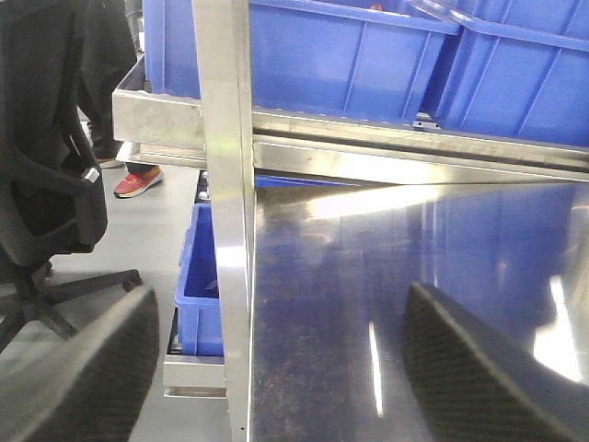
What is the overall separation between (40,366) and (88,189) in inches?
44.90

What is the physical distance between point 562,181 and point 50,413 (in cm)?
79.9

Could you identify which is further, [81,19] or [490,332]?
[81,19]

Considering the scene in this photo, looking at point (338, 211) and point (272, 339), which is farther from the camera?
point (338, 211)

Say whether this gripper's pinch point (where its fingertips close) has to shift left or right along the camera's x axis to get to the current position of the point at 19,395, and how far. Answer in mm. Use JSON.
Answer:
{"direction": "left", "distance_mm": 41}

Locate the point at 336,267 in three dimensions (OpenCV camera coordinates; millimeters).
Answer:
(57, 74, 506)

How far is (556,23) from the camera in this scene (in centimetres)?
66.8

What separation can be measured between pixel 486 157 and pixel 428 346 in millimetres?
689

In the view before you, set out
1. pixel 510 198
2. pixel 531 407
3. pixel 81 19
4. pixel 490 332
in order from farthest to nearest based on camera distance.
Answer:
1. pixel 81 19
2. pixel 510 198
3. pixel 490 332
4. pixel 531 407

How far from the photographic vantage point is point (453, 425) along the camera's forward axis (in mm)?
94

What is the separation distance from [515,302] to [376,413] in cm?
20.9

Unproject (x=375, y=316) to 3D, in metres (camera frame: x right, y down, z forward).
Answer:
(0.087, 0.111, 0.442)

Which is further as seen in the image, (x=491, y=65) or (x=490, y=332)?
(x=491, y=65)

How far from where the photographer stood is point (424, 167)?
674 millimetres

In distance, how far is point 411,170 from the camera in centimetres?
67.7

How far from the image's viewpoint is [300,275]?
493mm

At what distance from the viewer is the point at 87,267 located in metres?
1.657

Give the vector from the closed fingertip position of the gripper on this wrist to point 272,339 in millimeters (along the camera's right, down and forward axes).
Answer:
(-11, 96, 295)

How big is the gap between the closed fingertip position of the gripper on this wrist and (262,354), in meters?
0.300

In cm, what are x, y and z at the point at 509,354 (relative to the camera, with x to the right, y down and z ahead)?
(4.1, 2.8, 8.5)

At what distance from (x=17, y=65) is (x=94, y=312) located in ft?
2.790

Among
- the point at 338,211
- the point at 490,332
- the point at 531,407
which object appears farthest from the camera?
the point at 338,211

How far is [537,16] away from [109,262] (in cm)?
151.7

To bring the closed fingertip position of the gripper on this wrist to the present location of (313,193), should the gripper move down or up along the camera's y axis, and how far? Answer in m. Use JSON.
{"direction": "up", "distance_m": 0.040}

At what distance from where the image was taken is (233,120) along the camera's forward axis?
59.8cm

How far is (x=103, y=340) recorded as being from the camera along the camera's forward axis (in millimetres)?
88

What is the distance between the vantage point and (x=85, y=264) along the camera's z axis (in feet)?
5.485
